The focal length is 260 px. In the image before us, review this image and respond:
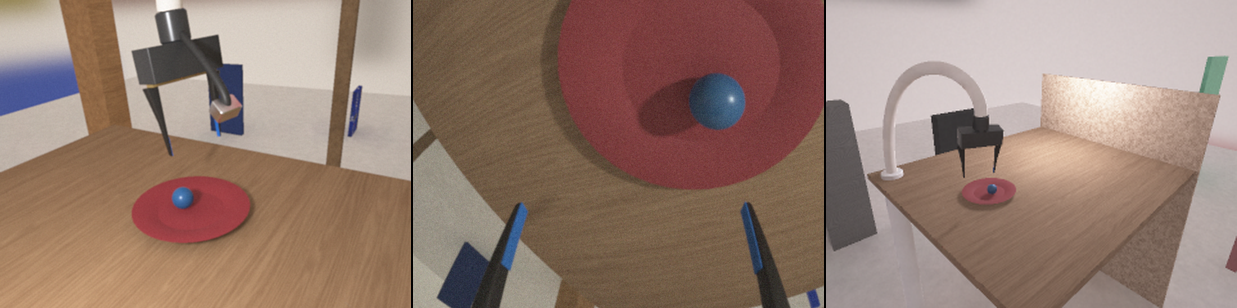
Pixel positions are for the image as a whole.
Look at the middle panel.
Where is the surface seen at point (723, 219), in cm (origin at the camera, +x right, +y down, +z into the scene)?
(11.8, 7.5, 26.8)

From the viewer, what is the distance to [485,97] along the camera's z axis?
21.4 centimetres

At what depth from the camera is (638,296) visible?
0.413m

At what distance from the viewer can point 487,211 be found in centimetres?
186.1

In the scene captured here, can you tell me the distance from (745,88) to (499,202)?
0.299 meters

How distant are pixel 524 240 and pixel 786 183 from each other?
13.60 inches

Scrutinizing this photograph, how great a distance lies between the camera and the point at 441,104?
0.224 m

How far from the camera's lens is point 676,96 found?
189mm

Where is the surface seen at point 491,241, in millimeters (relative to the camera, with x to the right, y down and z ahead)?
(-1217, 824, 2149)

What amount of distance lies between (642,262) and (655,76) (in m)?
0.261

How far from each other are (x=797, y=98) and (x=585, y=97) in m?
0.167

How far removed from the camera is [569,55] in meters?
0.171

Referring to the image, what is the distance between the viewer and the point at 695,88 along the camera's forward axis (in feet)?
0.521

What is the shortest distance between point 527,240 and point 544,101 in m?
0.226

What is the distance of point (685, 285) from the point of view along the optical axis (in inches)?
14.55

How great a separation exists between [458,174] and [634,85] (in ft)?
6.262

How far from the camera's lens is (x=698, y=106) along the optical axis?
15.7 cm

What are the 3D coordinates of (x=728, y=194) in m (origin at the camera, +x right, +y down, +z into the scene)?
(0.112, 0.042, 0.245)
